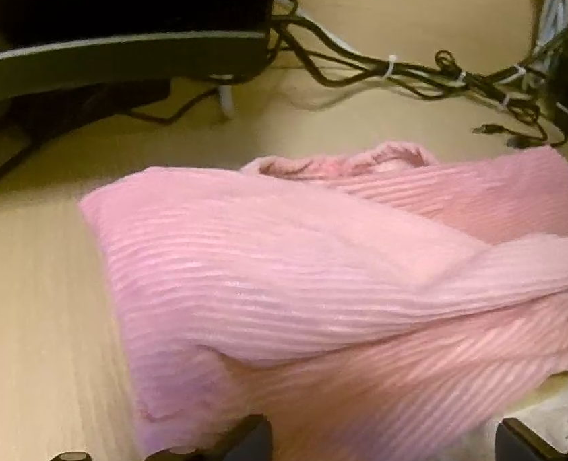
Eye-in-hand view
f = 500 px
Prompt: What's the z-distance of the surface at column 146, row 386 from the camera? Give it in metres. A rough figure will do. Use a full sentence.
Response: The distance from the camera to the surface at column 146, row 386 is 0.14 metres.

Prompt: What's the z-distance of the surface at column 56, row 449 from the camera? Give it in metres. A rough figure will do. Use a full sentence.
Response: The distance from the camera to the surface at column 56, row 449 is 0.15 metres.

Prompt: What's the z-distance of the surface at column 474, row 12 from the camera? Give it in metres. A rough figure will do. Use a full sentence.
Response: The distance from the camera to the surface at column 474, row 12 is 0.44 metres.

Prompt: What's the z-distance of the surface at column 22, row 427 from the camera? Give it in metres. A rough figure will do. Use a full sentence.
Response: The distance from the camera to the surface at column 22, row 427 is 0.16 metres.

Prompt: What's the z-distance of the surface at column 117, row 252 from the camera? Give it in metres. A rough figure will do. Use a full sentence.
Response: The distance from the camera to the surface at column 117, row 252 is 0.15 metres.

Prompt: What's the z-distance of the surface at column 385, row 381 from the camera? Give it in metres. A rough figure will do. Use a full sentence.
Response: The distance from the camera to the surface at column 385, row 381 is 0.15 metres.

